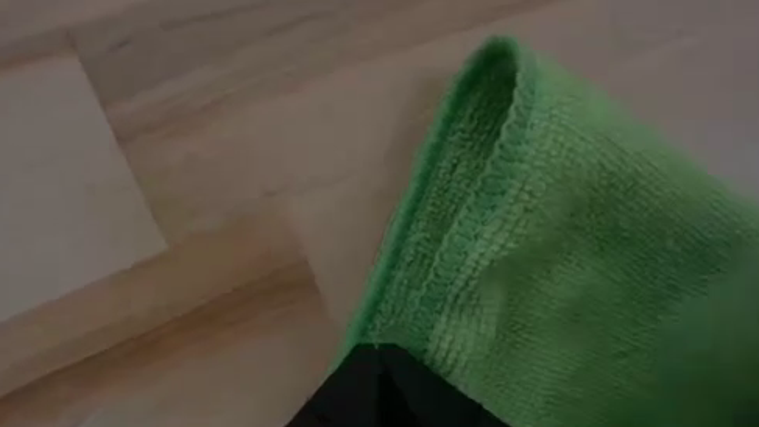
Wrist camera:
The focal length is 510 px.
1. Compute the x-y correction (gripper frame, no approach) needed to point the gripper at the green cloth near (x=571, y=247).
Right: 4.3 cm, up: 2.5 cm.
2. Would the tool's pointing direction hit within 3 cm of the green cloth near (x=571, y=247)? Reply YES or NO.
NO.
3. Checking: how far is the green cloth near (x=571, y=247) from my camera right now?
11.4 cm.
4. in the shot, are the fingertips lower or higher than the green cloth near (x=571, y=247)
Lower.
